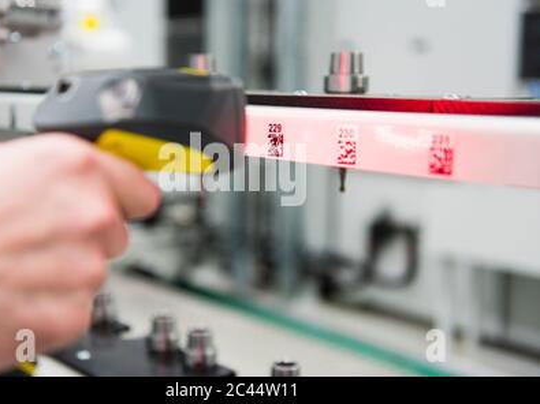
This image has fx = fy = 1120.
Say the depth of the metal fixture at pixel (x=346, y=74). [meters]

The metal fixture at pixel (x=346, y=74) sits about 0.824 m away.

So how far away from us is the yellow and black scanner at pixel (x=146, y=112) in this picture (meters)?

Roughly 0.648 m from the viewpoint.

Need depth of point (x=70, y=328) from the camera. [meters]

I'd estimate 0.610 m.

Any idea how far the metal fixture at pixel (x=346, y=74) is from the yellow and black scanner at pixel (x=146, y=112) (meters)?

The distance is about 0.224 m.

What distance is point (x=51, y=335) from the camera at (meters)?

Depth: 0.606 m.

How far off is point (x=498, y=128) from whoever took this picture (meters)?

Roughly 0.638 m.

